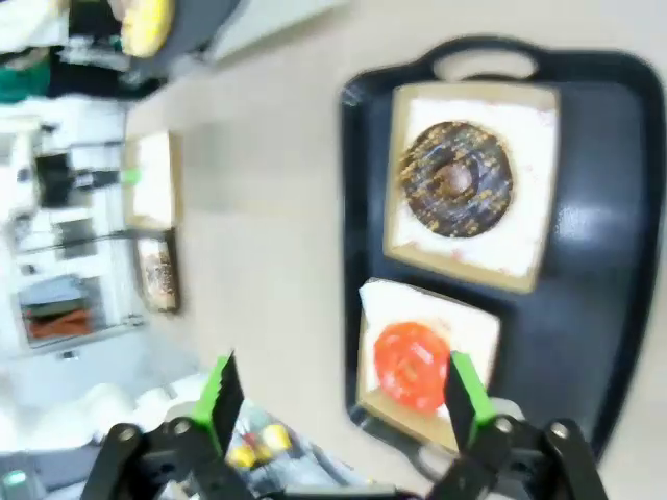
Report the depth value at the spot at (489, 224). (in centimeters) Just the number. Answer: 26.2
Now find how far the spot at (406, 331) is from the spot at (636, 386). (in centimeters) Just the number. Answer: 20.9
I want to know how far the spot at (636, 386) is from the camera. (in centimeters) Just the number. Answer: 22.3
In this picture, how far from the camera is the spot at (406, 331) in centimeters? Just the number. Answer: 32.6
So which is further, the spot at (54, 343) or the spot at (375, 379)? Answer: spot at (54, 343)
Work out how far the spot at (528, 124) is from the camera's viewpoint. (in centimeters) Just the number. Answer: 22.4
Give me the range from the camera to the spot at (613, 485). (in centimeters) Just the number. Answer: 23.4
